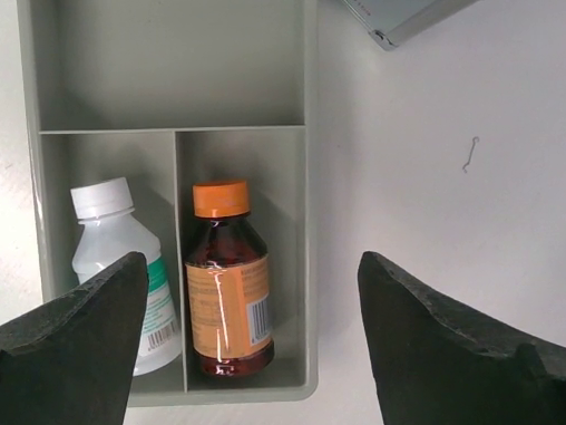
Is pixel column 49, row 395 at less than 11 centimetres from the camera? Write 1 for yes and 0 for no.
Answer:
1
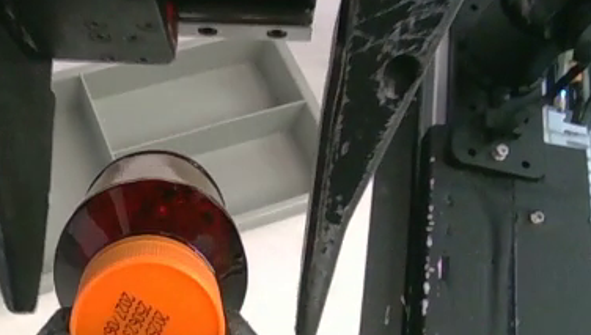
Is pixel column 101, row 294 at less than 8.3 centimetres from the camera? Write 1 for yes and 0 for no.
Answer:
0
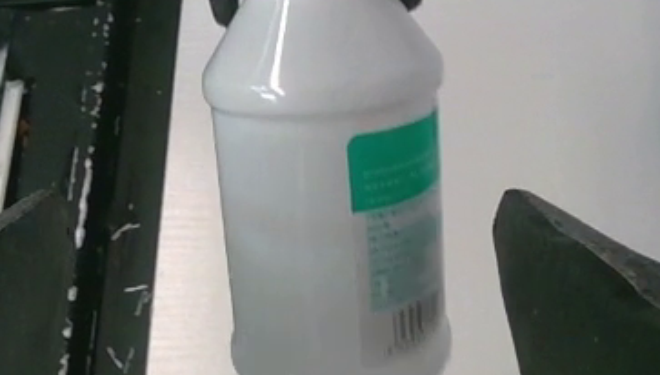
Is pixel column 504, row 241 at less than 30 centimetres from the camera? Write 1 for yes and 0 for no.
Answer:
1
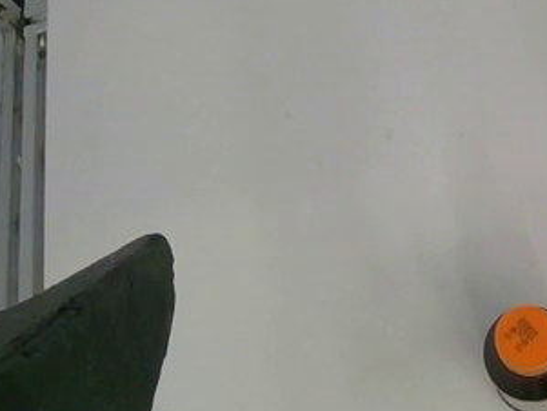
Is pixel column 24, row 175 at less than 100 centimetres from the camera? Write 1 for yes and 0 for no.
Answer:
1
